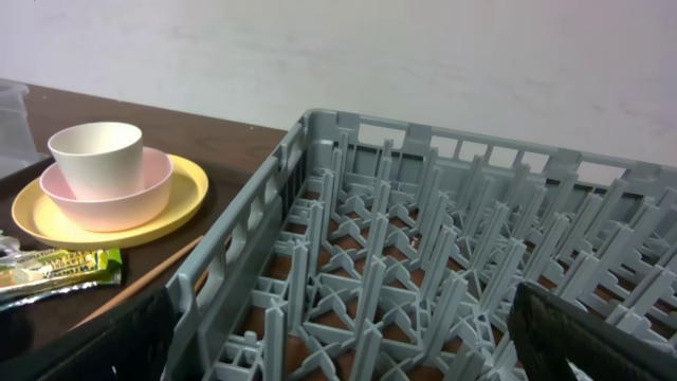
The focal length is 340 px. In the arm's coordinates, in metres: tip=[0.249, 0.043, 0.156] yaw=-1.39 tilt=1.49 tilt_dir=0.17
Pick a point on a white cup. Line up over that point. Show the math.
White cup: at (102, 173)
Where the gripper would land: below the picture
Offset right in the picture ≈ -0.206 m
Offset up in the picture ≈ 0.209 m
Picture right, in the arm's axes = (cos(yaw), sin(yaw)) = (cos(-1.39), sin(-1.39)) = (0.180, -0.984)
Picture up, in the arm's axes = (-sin(yaw), cos(yaw)) = (0.984, 0.180)
Move = offset right * picture right + offset up * picture up = -0.206 * (0.180, -0.984) + 0.209 * (0.984, 0.180) = (0.169, 0.240) m
Goal = tip + move = (0.249, 0.043) + (0.169, 0.240) = (0.418, 0.283) m
Distance to move = sqrt(0.169^2 + 0.240^2) = 0.294 m
Lined up before the move (within 0.02 m)? 0.294 >= 0.02, so no
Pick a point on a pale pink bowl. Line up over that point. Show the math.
Pale pink bowl: at (113, 215)
Where the gripper would land: below the picture
Offset right in the picture ≈ -0.203 m
Offset up in the picture ≈ 0.206 m
Picture right, in the arm's axes = (cos(yaw), sin(yaw)) = (cos(-1.39), sin(-1.39)) = (0.180, -0.984)
Picture up, in the arm's axes = (-sin(yaw), cos(yaw)) = (0.984, 0.180)
Move = offset right * picture right + offset up * picture up = -0.203 * (0.180, -0.984) + 0.206 * (0.984, 0.180) = (0.166, 0.237) m
Goal = tip + move = (0.249, 0.043) + (0.166, 0.237) = (0.415, 0.280) m
Distance to move = sqrt(0.166^2 + 0.237^2) = 0.289 m
Lined up before the move (within 0.02 m)? 0.289 >= 0.02, so no
